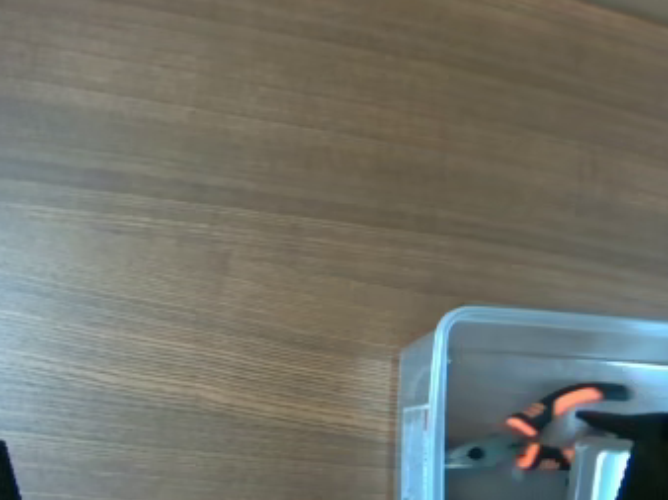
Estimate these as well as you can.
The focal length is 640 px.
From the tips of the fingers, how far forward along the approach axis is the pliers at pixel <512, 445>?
Roughly 0.25m ahead of the tips.
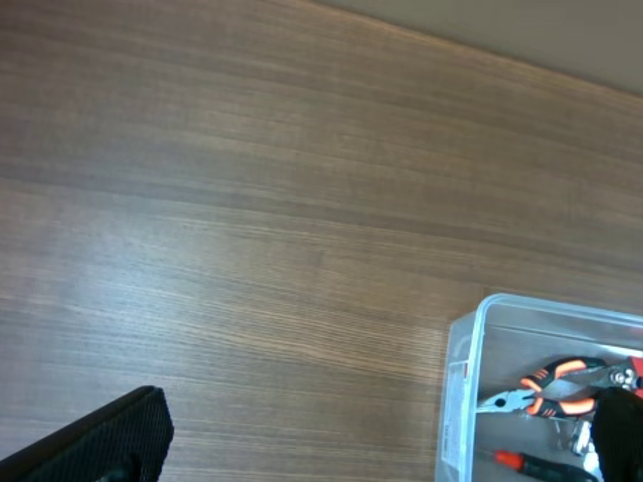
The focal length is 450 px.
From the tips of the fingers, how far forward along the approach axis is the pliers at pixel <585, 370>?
Roughly 0.26m ahead of the tips.
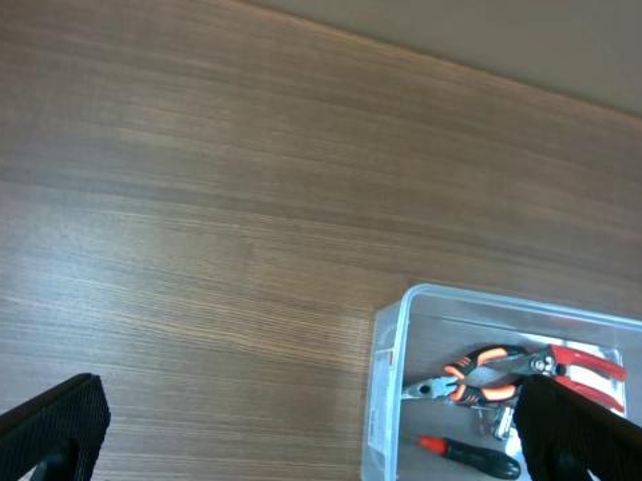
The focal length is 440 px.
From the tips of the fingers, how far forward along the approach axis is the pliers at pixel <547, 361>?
Roughly 0.27m ahead of the tips.
